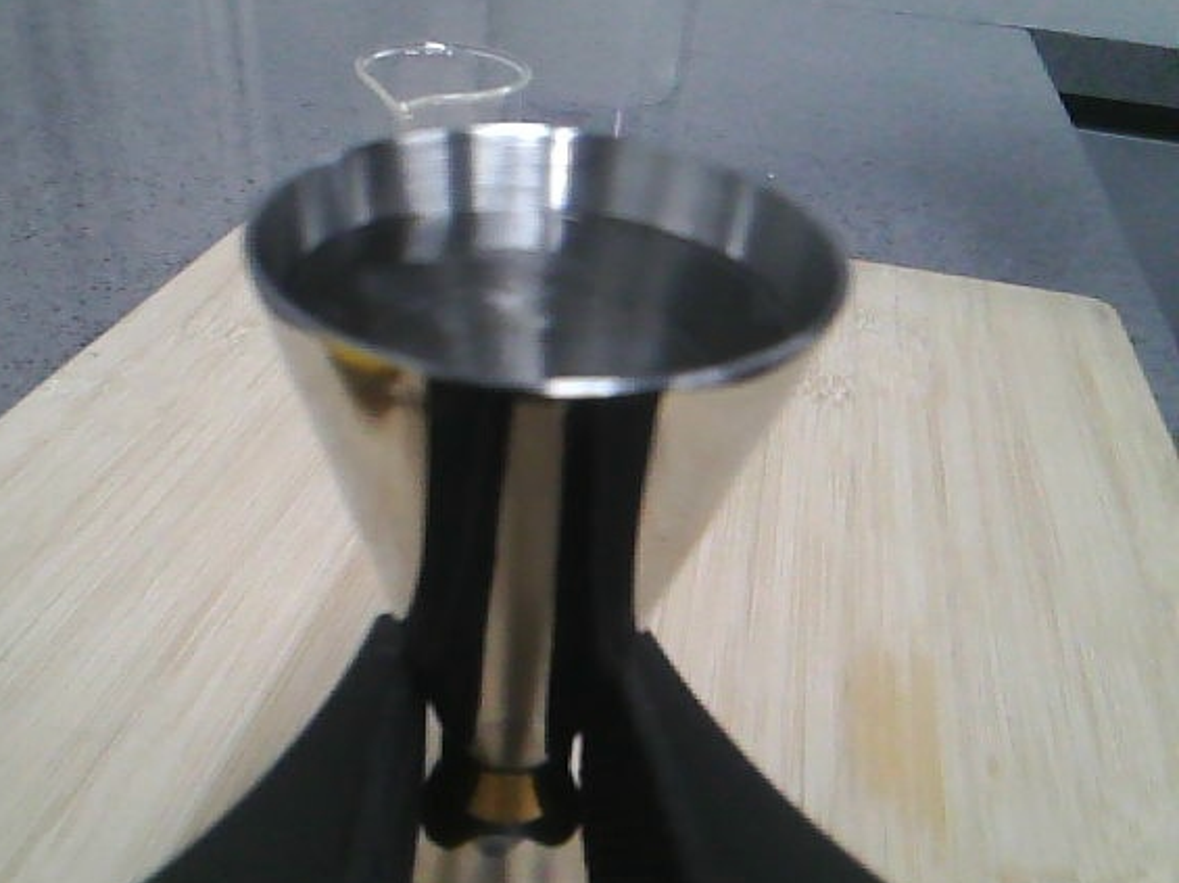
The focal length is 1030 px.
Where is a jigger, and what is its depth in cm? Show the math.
Position in the image: (545, 328)
Edge pixels: (518, 847), (522, 123)
Size in pixels = sqrt((522 - 518)^2 + (847 - 123)^2) = 724 px
Physical size ≈ 7.5 cm
Distance from the camera = focal length * physical size / size in pixels = 1030 * 7.5 / 724 = 10.7 cm
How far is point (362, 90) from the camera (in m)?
0.517
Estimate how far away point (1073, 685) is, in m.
0.199
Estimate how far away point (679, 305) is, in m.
0.098
